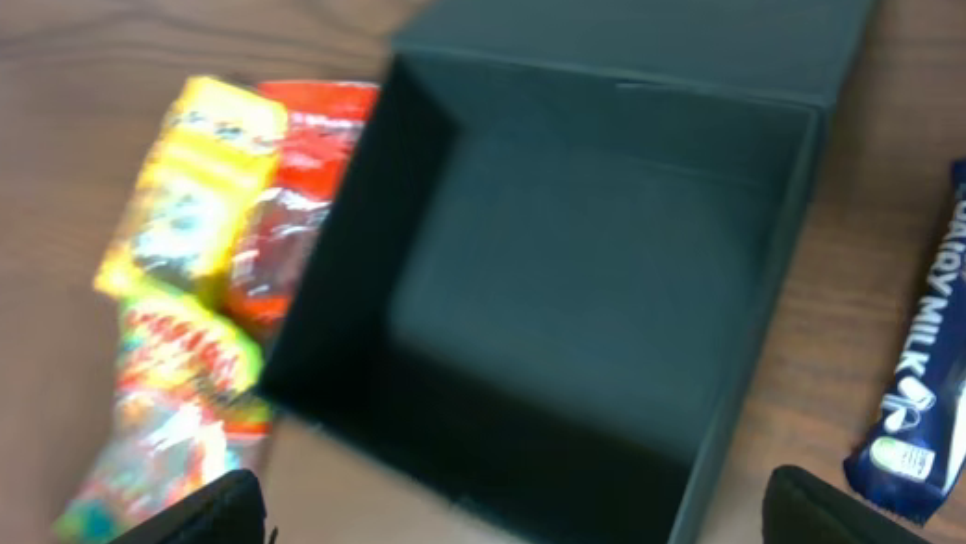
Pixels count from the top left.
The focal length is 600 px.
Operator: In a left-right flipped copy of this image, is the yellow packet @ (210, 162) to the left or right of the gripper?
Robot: Right.
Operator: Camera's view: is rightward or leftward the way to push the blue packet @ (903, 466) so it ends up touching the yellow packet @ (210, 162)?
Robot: Leftward.
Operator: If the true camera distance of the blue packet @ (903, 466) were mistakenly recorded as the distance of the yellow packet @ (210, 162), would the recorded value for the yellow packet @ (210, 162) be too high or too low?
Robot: Too low.
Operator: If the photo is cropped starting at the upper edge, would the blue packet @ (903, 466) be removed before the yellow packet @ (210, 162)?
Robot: No.
